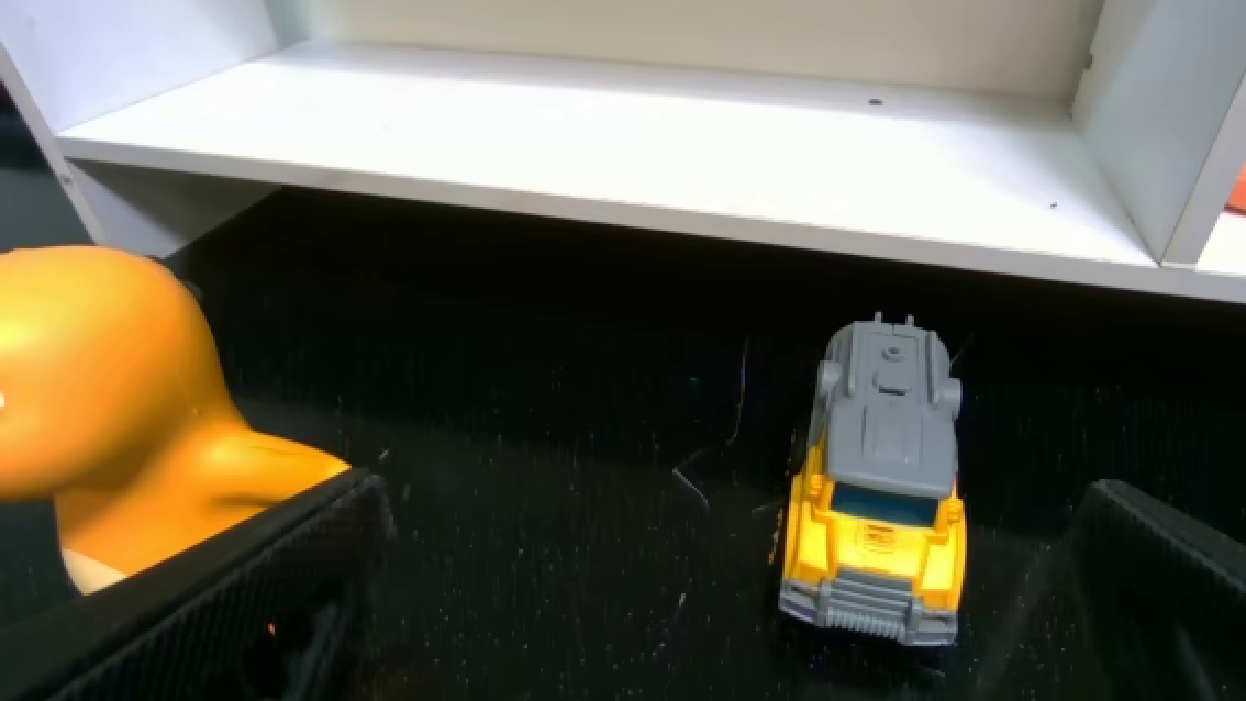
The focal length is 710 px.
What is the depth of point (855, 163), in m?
0.339
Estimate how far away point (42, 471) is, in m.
0.169
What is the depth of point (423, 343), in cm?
37.0
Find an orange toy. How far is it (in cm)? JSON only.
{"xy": [128, 444], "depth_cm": 18.1}
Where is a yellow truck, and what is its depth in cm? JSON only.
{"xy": [875, 521], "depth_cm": 22.1}
